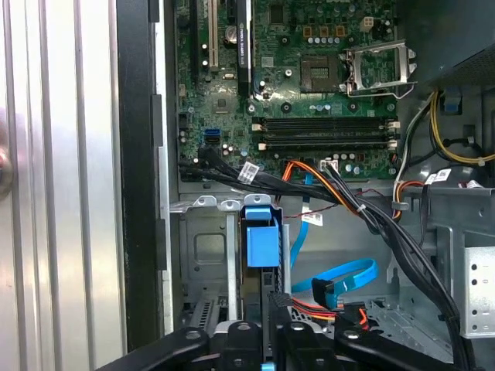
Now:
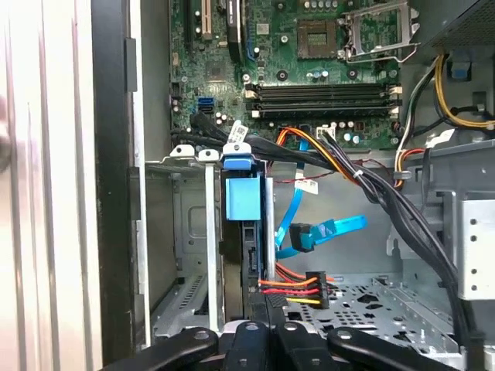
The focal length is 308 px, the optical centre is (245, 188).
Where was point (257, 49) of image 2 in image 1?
[262, 83]
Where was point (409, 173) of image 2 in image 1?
[407, 204]
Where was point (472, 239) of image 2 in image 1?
[473, 283]
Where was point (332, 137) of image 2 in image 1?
[336, 171]
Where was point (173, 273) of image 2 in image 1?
[180, 299]
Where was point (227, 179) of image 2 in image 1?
[248, 228]
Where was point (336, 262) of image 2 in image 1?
hidden
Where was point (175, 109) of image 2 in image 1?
[183, 140]
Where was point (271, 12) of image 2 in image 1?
[276, 46]
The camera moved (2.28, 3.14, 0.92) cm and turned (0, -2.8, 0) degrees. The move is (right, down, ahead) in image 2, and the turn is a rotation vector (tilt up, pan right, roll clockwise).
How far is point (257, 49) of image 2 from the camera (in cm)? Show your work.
Same point in image 1: (262, 83)
Lens distortion: small
Corrected for the turn = (262, 83) rotated by (0, 2.8, 0) degrees = (277, 83)
Disparity in y = 83 - 49 = 34 px
Pixels from centre = 83 - 188 = -105 px
Depth = (focal length * move down - pixels from centre * move ahead) / disparity = (308 * 3.14 - (-105) * 0.92) / 34 = (967.12 - (-96.6)) / 34 = 1063.72 / 34 = 31.3 cm
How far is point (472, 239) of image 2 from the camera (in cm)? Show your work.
Same point in image 1: (473, 283)
Lens distortion: small
Corrected for the turn = (473, 283) rotated by (0, 2.8, 0) degrees = (497, 287)
Disparity in y = 287 - 239 = 48 px
Pixels from centre = 287 - 188 = 99 px
Depth = (focal length * move down - pixels from centre * move ahead) / disparity = (308 * 3.14 - 99 * 0.92) / 48 = (967.12 - 91.08) / 48 = 876.04 / 48 = 18.3 cm
